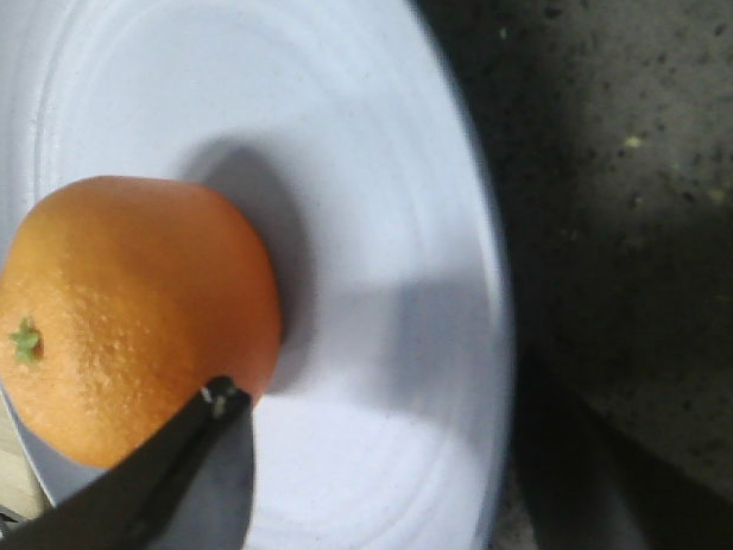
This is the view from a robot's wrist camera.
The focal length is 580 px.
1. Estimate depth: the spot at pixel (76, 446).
about 130 millimeters
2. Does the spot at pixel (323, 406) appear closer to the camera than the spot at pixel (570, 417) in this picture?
no
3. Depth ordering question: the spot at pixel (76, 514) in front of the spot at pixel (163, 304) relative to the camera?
yes
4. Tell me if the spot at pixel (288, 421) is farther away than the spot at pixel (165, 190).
yes
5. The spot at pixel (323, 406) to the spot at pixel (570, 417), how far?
about 83 millimeters
